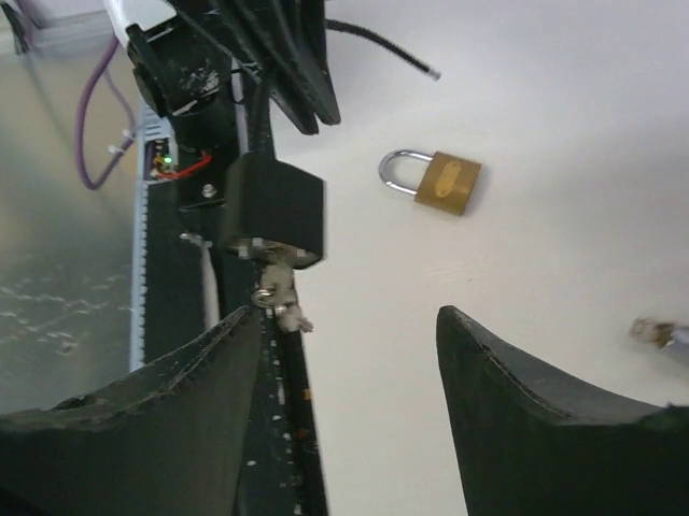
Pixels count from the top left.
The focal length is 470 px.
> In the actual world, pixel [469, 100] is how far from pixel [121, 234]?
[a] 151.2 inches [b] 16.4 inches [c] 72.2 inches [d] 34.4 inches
[b]
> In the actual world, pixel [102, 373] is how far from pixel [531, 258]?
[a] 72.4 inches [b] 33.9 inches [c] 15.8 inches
[c]
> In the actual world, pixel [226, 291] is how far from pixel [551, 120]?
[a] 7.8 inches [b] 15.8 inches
[b]
